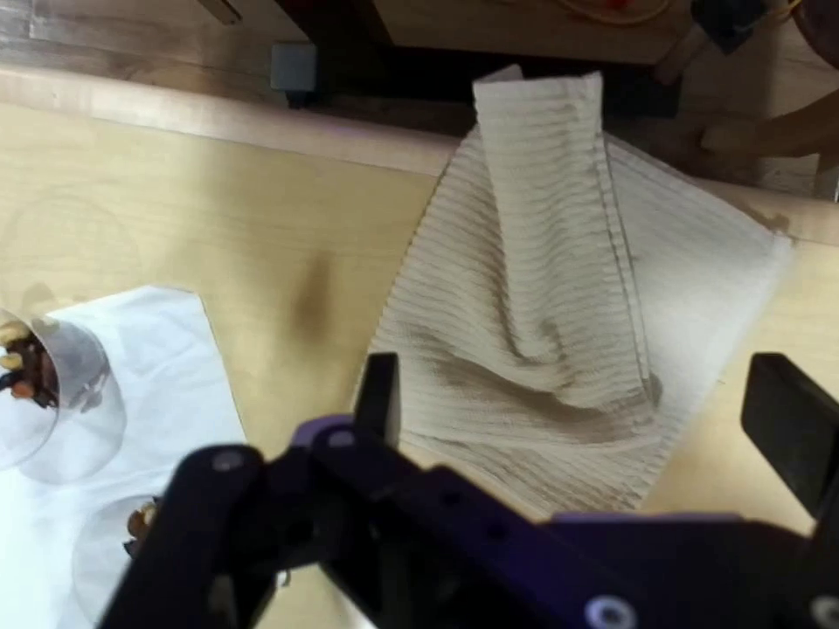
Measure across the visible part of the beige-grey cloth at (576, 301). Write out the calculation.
True size: about 19.3 cm
Endpoints: (422, 220), (716, 375)
Apparent size = sqrt((716 - 422)^2 + (375 - 220)^2) = 332 px
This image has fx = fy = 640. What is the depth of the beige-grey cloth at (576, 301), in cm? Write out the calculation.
Depth = focal length * true size / apparent size = 640 * 19.3 / 332 = 37.2 cm
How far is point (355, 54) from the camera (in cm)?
86.8
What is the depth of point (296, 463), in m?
0.12
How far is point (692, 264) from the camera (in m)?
0.37
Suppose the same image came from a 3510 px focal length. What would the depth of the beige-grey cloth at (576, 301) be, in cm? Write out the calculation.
Depth = focal length * true size / apparent size = 3510 * 19.3 / 332 = 204.0 cm
